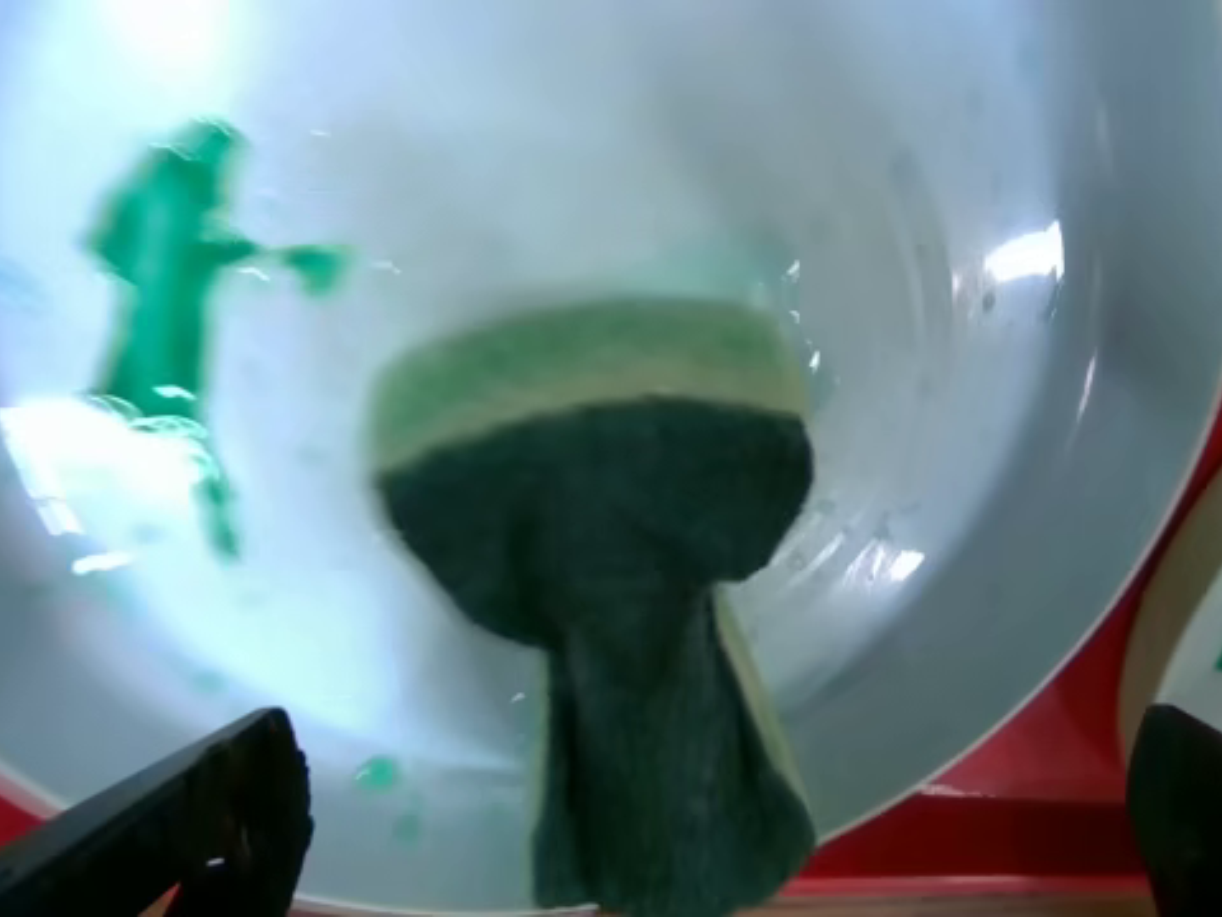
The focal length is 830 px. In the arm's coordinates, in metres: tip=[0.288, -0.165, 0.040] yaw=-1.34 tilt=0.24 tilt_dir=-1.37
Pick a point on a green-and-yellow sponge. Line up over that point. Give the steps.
Green-and-yellow sponge: pixel (617, 587)
Where the gripper would land: (681, 655)
Offset right in the picture ~ -0.008 m
Offset up in the picture ~ 0.012 m
Picture right, in the arm's axes = (cos(yaw), sin(yaw)) = (cos(-1.34), sin(-1.34)) = (0.229, -0.973)
Picture up, in the arm's axes = (-sin(yaw), cos(yaw)) = (0.973, 0.229)
Move = offset right * picture right + offset up * picture up = -0.008 * (0.229, -0.973) + 0.012 * (0.973, 0.229) = (0.010, 0.011) m
Goal = tip + move = (0.288, -0.165) + (0.010, 0.011) = (0.298, -0.154) m
Distance to move = sqrt(0.010**2 + 0.011**2) = 0.015 m
Lined up before moving (within 0.02 m)? 0.015 < 0.02, so yes
